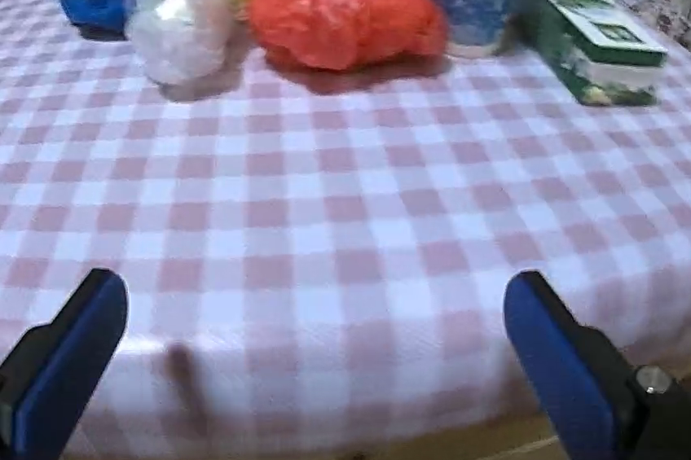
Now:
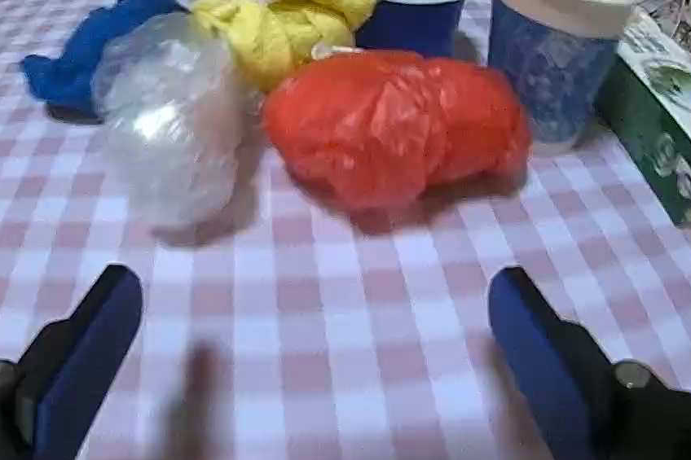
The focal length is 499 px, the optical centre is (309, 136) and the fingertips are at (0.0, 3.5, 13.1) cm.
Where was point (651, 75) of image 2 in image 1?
out of view
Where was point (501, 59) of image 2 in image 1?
out of view
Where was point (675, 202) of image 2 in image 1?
[576, 83]
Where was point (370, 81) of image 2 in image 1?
out of view
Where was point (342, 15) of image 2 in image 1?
out of view
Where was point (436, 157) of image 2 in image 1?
[364, 28]
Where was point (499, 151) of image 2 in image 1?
[417, 34]
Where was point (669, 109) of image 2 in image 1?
[568, 16]
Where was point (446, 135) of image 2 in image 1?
[372, 15]
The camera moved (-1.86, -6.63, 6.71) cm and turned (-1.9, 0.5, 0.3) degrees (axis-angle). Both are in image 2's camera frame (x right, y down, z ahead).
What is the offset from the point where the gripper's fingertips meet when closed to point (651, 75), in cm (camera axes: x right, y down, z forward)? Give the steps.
In image 1: out of view, so can't triangulate
Depth ≈ 20.5 cm
Right of the camera ≈ 17.1 cm
Down from the camera ≈ -3.0 cm
From the fingertips = (right, down, depth) − fingertips = (17.1, -3.0, 20.5) − (0.0, 3.5, 13.1) = (17.1, -6.5, 7.4) cm
Between the fingers? no
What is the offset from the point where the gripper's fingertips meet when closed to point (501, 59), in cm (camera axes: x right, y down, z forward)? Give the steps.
In image 1: out of view, so can't triangulate
Depth ≈ 20.6 cm
Right of the camera ≈ 8.5 cm
Down from the camera ≈ -3.4 cm
From the fingertips = (right, down, depth) − fingertips = (8.5, -3.4, 20.6) − (0.0, 3.5, 13.1) = (8.5, -6.9, 7.5) cm
Between the fingers? no
